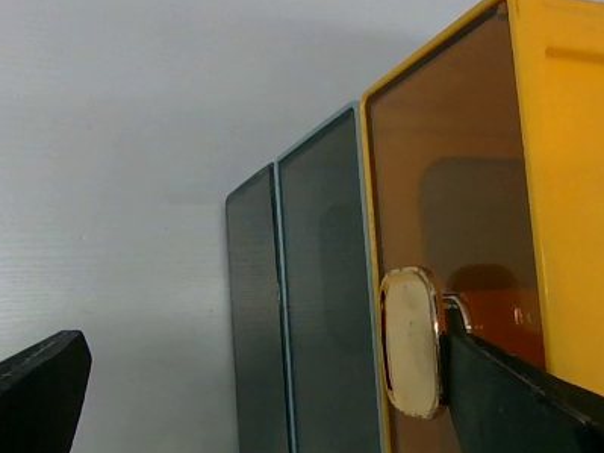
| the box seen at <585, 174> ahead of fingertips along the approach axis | 22 millimetres |
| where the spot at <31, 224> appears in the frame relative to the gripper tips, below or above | above |
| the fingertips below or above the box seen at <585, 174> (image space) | below |
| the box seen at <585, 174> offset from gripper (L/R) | right 74 millimetres |
